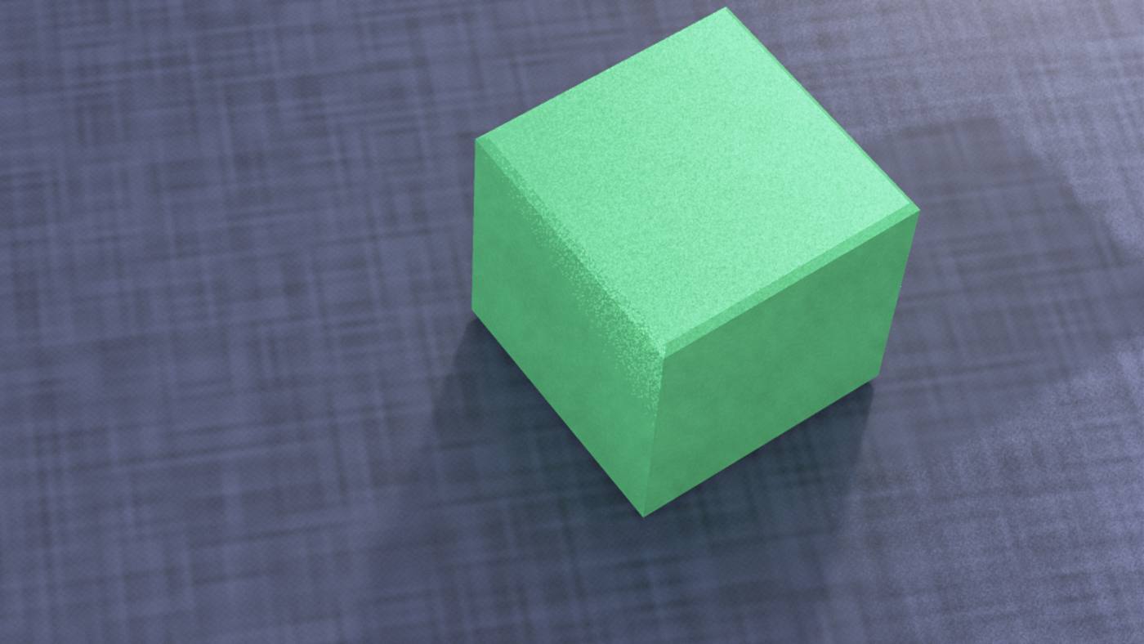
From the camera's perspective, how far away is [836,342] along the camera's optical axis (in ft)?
1.308

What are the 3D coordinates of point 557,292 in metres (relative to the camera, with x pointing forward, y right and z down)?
(0.388, -0.002, -0.004)

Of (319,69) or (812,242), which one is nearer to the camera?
(812,242)

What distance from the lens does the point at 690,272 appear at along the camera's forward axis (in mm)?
373

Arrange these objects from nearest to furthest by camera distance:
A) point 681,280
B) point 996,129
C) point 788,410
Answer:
point 681,280
point 788,410
point 996,129

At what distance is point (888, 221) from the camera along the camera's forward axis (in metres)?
0.380

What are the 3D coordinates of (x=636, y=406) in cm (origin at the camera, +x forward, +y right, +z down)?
(38.3, 0.9, 1.2)

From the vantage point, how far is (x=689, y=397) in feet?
1.249

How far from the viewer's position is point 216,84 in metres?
0.447

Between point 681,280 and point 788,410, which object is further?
point 788,410

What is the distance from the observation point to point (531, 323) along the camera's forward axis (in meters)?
0.403

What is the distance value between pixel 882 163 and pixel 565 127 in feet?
0.256

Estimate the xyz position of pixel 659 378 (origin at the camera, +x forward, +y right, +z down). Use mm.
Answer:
(371, 12, 8)

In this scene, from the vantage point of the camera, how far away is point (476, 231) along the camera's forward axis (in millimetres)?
404

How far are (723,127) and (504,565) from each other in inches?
2.87

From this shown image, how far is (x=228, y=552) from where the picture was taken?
39.7 centimetres

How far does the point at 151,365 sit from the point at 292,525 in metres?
0.037

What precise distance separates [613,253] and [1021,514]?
0.265 ft

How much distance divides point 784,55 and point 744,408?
0.085 metres

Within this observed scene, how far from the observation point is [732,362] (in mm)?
381

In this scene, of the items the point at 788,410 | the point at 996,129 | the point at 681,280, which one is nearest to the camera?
the point at 681,280

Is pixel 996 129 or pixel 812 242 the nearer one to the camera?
pixel 812 242

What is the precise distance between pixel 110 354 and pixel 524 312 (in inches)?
2.62
